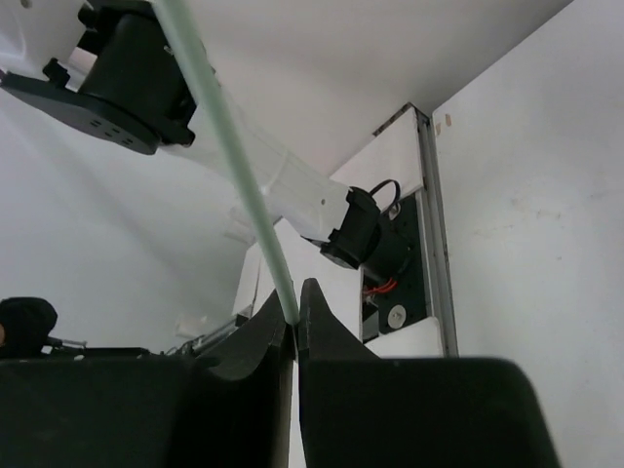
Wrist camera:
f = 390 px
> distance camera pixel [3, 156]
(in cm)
93.6 centimeters
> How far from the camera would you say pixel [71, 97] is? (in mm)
257 millimeters
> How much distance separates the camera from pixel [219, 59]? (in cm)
63.5 centimeters
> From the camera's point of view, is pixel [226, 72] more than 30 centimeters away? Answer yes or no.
yes
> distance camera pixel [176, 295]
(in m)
1.339 meters
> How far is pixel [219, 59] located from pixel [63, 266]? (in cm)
97.4 centimeters
